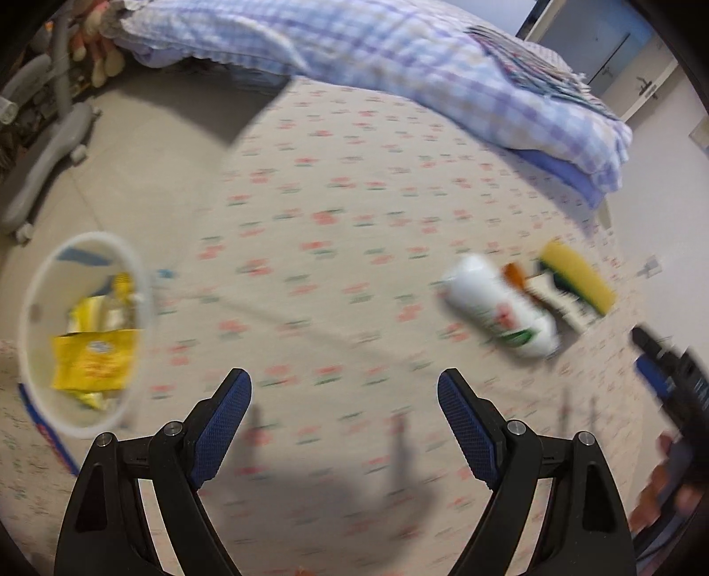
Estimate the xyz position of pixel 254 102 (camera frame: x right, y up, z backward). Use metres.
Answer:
(-0.286, 0.615, -0.654)

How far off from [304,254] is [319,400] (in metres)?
0.098

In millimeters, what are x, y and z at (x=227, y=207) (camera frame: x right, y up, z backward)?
(-95, 74, -195)

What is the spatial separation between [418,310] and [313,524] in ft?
0.540

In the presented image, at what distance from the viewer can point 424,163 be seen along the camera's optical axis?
240 mm

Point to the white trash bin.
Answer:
(44, 275)

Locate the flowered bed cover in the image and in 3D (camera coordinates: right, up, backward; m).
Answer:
(336,212), at (-0.008, 0.066, -0.202)

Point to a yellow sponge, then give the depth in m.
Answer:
(578, 276), 0.179 m

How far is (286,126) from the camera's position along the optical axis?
0.770ft

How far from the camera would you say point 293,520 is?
129mm

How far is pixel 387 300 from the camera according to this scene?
7.36 inches

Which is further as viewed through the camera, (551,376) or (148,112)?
(148,112)

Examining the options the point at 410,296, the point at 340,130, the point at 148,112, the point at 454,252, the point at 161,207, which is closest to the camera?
the point at 410,296

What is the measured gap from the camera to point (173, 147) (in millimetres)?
556

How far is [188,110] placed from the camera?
1.984 ft

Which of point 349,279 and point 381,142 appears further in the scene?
point 381,142

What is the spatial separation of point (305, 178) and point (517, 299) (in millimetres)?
191

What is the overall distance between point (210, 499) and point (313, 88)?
16.45 inches

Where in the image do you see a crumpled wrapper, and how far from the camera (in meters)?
(571,305), 0.176 meters

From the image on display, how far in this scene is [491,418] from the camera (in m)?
0.065

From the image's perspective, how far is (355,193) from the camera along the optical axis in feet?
0.691

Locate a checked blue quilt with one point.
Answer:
[399, 53]

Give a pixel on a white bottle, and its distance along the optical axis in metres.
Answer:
[500, 310], 0.169 metres
